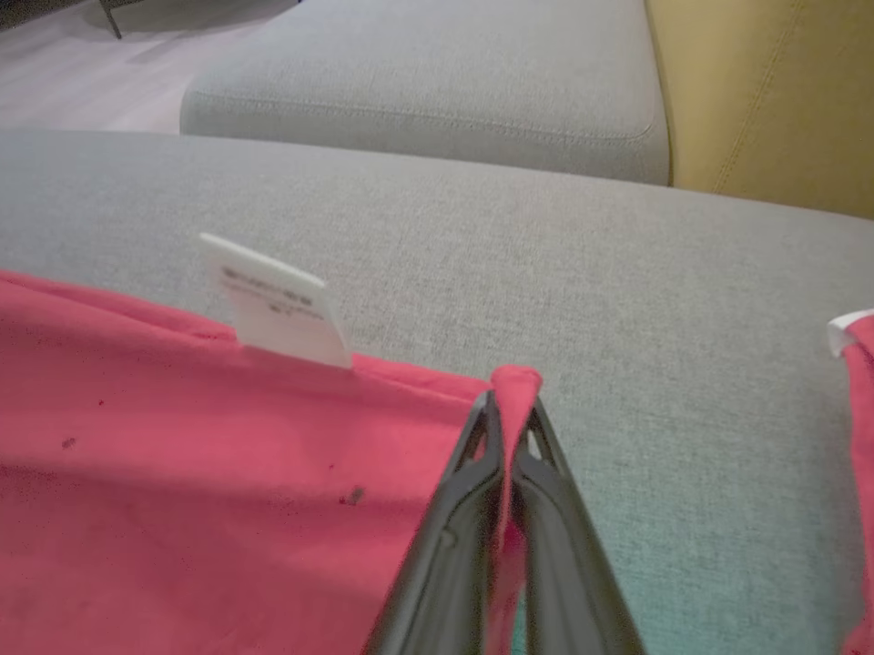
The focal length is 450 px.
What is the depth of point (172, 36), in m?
1.558
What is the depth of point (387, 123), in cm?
45.2
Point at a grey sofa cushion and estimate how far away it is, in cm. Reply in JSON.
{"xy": [509, 83], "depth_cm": 46.4}
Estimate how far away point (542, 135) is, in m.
0.446
